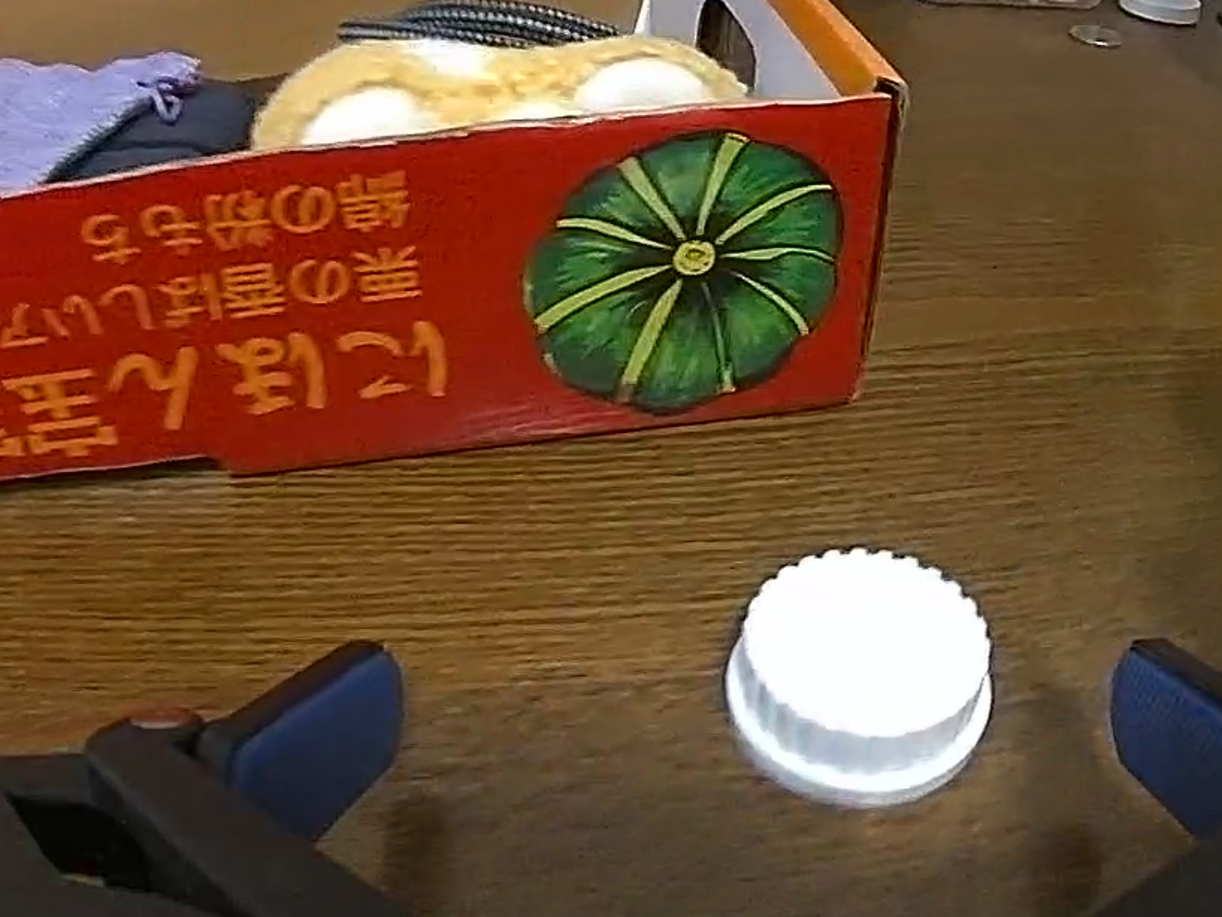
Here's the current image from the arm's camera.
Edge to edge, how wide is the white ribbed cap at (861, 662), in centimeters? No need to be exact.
4cm
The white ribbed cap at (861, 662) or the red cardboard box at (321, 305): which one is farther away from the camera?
The red cardboard box
